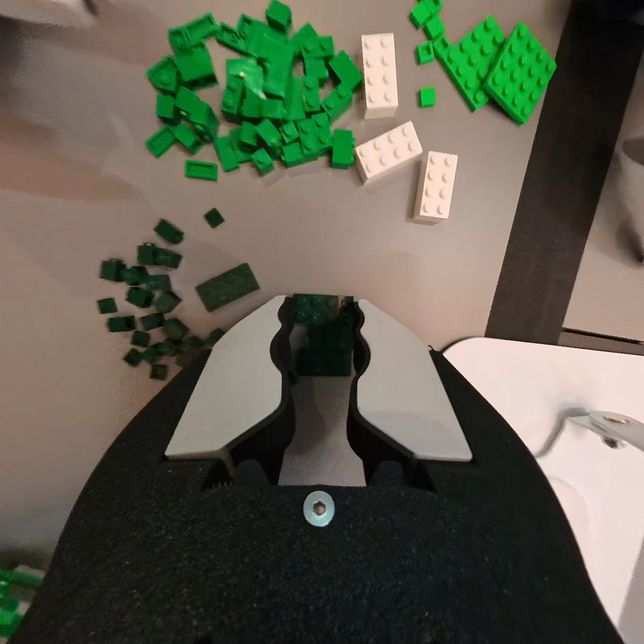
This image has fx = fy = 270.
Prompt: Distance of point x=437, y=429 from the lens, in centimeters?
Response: 6.8 centimeters.

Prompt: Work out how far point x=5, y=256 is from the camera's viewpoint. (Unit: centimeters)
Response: 14.5 centimeters.

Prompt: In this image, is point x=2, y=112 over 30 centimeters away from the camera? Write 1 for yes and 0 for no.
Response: 0

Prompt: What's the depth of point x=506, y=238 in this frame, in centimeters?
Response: 16.0 centimeters.

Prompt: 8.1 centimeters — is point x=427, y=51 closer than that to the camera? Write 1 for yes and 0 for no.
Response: 0

